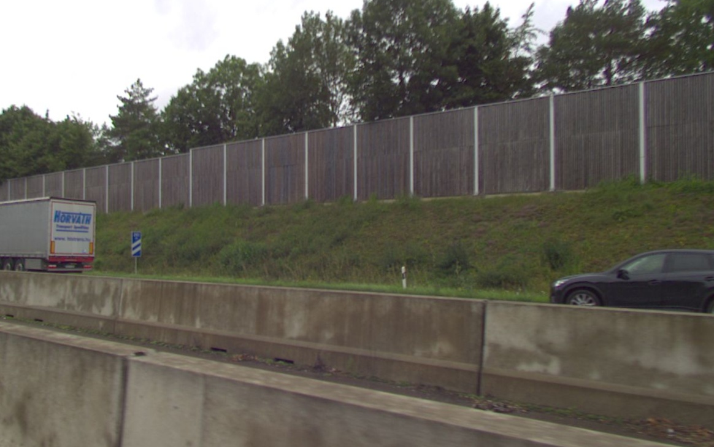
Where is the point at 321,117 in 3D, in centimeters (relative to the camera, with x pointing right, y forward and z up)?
(-258, 4268, 714)

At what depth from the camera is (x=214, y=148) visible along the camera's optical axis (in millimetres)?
54404

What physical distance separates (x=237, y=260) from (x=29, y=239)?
11.6 meters

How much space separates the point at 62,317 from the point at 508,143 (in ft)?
92.8

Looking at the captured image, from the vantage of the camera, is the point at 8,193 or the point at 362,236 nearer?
the point at 362,236

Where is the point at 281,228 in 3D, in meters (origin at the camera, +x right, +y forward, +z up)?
(-4.87, 38.90, -0.29)

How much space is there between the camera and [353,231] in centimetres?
3523

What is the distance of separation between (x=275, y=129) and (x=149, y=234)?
472 inches

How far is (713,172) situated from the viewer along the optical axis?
2958 centimetres

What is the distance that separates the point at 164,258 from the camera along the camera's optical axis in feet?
130

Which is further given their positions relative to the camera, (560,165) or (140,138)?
(140,138)

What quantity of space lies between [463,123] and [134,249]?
23.7 m

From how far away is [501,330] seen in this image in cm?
602

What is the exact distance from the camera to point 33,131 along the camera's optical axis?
2670 inches

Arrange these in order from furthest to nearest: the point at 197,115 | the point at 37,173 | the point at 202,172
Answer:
the point at 37,173 → the point at 197,115 → the point at 202,172

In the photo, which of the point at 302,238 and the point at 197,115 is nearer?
the point at 302,238

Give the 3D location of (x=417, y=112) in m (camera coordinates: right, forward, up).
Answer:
(3.53, 37.97, 6.48)

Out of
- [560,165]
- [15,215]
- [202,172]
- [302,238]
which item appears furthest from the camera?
[202,172]

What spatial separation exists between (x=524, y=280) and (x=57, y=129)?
56865 mm

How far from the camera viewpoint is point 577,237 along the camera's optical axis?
28.2m

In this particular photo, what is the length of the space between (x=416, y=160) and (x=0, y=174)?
2104 inches

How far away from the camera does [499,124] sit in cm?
3481

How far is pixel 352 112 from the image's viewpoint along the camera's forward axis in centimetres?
4149
